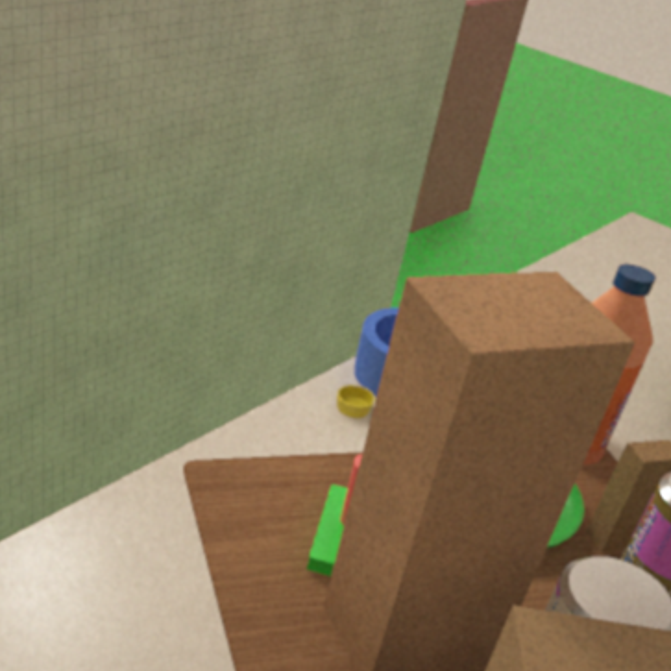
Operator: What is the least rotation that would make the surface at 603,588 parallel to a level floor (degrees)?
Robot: 0 deg
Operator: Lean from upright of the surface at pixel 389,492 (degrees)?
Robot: 0 deg
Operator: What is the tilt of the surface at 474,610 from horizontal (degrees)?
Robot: 90 deg
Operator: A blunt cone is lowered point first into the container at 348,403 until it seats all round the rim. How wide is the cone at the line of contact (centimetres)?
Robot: 3.1 cm
